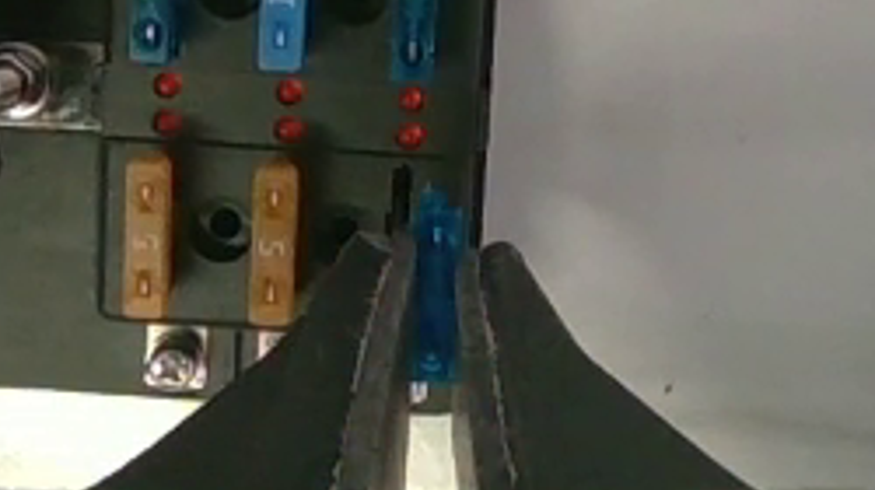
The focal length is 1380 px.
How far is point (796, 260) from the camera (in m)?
0.191
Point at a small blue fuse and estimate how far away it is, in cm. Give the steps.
Position in the image: (435, 232)
Edge pixels: (435, 383), (440, 191)
Size in pixels = √((440 - 435)² + (383 - 191)²) = 192 px
Actual size ≈ 2.1 cm
Distance = focal length × actual size / size in pixels = 1380 × 2.1 / 192 = 15.1 cm
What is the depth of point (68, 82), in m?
0.182
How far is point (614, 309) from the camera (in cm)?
19.2
